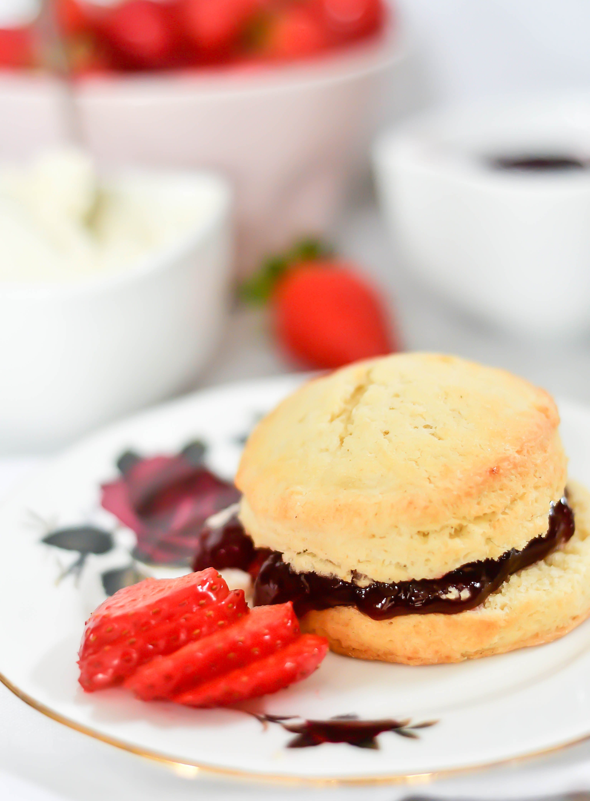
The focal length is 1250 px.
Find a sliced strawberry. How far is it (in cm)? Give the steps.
Position in the image: (218, 653)
Endpoints: (134, 690), (296, 618)
Size in pixels = sqrt((296 - 134)^2 + (690 - 618)^2) = 177 px
Real size: about 2.9 cm
Depth = focal length * real size / size in pixels = 1250 * 2.9 / 177 = 20.5 cm
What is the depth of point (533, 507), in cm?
22.5
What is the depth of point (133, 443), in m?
0.284
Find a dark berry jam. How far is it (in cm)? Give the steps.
Position in the image: (413, 591)
Endpoints: (257, 605), (569, 538)
Size in pixels = sqrt((569 - 257)^2 + (605 - 538)^2) = 319 px
Real size: about 5.7 cm
Depth = focal length * real size / size in pixels = 1250 * 5.7 / 319 = 22.3 cm
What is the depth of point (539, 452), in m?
0.227
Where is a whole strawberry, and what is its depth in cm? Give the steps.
Position in the image: (322, 308)
Endpoints: (266, 265), (384, 353)
Size in pixels = sqrt((384 - 266)^2 + (353 - 265)^2) = 147 px
Real size: about 4.1 cm
Depth = focal length * real size / size in pixels = 1250 * 4.1 / 147 = 34.9 cm
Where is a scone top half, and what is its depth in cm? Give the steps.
Position in the image: (402, 469)
Endpoints: (243, 493), (560, 444)
Size in pixels = sqrt((560 - 243)^2 + (493 - 444)^2) = 321 px
Real size: about 5.8 cm
Depth = focal length * real size / size in pixels = 1250 * 5.8 / 321 = 22.6 cm
